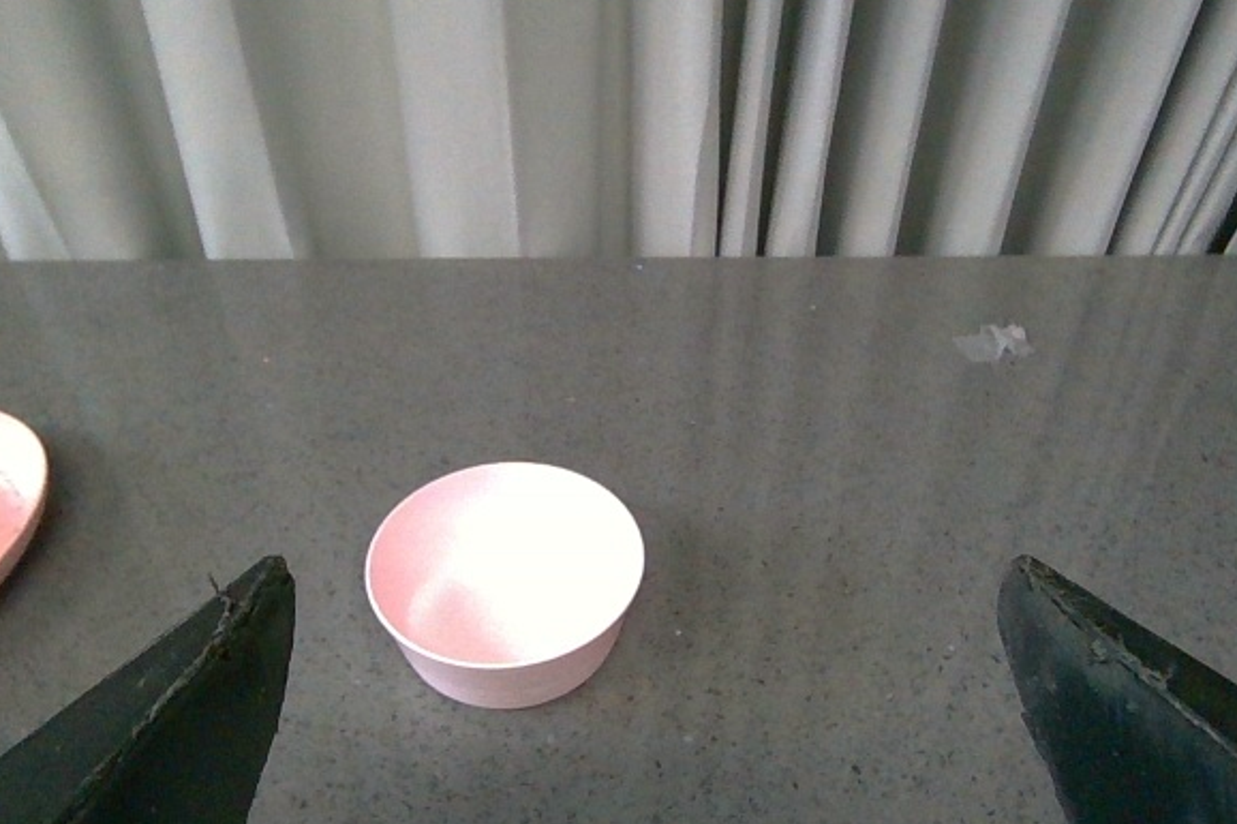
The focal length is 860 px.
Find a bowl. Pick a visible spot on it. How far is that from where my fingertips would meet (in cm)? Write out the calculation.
Where the fingertips would meet: at (643, 580), depth ~ 10.0 cm
Bowl: at (508, 585), depth ~ 41.5 cm
Ahead = object depth - fingertip depth = 41.5 - 10.0 = 31.5 cm
Right of the fingertips ~ -4.1 cm
Down from the fingertips ~ 7.3 cm
Straight-line distance = sqrt(ahead**2 + right**2 + down**2) = sqrt(31.5**2 + (-4.1)**2 + 7.3**2) = 32.6 cm
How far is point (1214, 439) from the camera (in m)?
0.51
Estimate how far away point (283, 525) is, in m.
0.45
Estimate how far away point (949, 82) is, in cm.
64.6
